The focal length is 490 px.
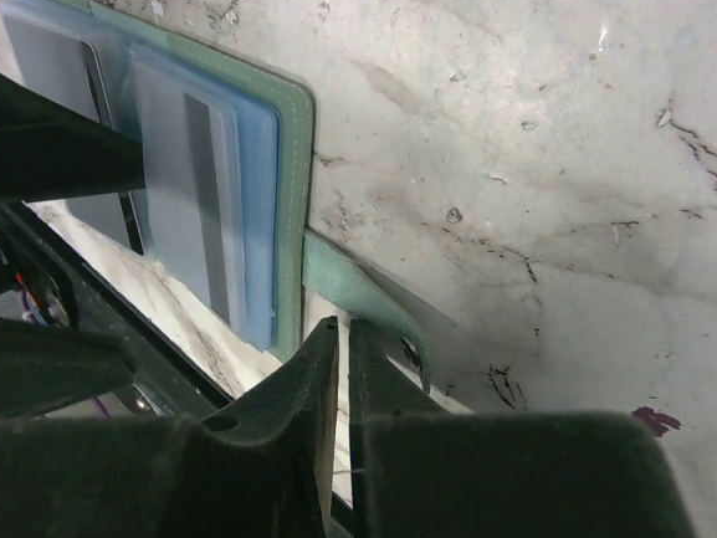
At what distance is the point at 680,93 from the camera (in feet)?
0.24

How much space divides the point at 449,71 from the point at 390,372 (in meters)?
0.06

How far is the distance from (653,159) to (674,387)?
0.152 ft

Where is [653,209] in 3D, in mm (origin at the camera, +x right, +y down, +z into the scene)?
(51, -10, 83)

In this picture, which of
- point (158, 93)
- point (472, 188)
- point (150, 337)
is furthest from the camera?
point (150, 337)

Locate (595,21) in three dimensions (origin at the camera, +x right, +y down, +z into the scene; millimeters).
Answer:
(38, -39, 76)

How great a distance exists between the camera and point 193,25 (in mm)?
139

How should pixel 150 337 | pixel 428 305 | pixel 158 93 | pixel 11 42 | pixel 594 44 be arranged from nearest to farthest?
1. pixel 594 44
2. pixel 428 305
3. pixel 158 93
4. pixel 11 42
5. pixel 150 337

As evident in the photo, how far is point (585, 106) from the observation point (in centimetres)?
8.3

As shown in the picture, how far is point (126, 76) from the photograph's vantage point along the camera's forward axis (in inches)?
6.41

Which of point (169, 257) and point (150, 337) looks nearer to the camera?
point (169, 257)

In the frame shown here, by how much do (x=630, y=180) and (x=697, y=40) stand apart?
0.91 inches

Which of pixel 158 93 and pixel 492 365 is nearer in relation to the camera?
pixel 492 365

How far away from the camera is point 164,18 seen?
14.6cm

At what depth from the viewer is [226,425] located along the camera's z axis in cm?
7.3

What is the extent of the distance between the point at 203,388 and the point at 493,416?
275mm

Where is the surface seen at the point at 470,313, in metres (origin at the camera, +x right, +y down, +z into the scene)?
(0.028, 0.011, 0.121)

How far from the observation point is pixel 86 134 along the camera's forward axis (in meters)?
0.16

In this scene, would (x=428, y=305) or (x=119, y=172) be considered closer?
(x=428, y=305)

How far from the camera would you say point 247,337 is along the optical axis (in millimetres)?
187

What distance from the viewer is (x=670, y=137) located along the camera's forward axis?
0.08 meters

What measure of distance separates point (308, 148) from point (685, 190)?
8.6cm

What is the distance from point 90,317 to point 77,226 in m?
0.10
